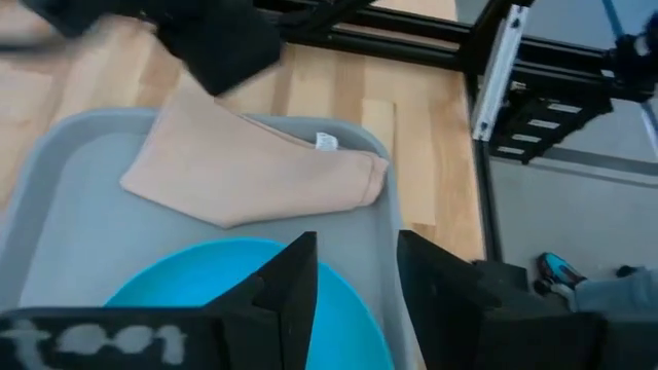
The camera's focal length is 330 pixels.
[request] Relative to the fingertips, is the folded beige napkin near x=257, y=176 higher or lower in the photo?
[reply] higher
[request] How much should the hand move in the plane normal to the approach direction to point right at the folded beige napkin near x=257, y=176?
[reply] left by 8.8 centimeters; down by 5.2 centimeters
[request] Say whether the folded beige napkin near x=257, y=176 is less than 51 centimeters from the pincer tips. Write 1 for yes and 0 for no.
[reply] 1
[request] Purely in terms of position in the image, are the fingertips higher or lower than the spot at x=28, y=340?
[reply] higher
